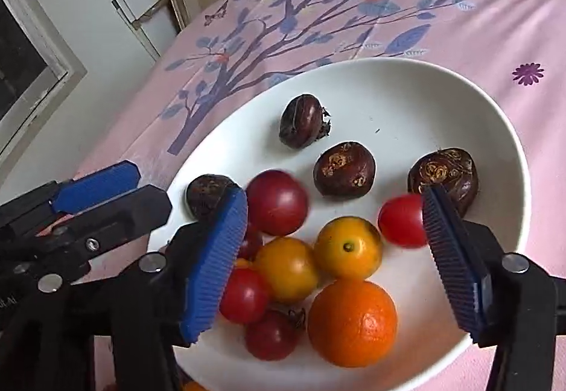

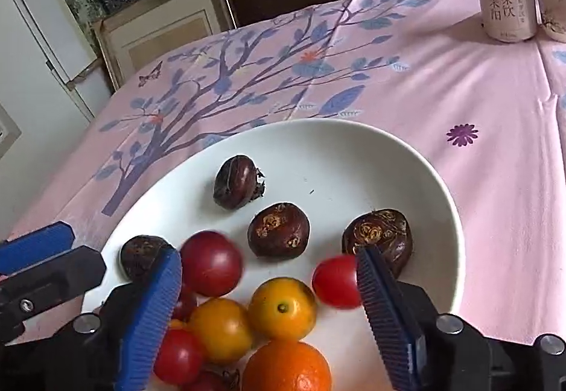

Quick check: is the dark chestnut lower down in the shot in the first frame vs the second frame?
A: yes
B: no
B: no
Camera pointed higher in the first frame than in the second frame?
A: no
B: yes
A: no
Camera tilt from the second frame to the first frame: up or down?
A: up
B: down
B: down
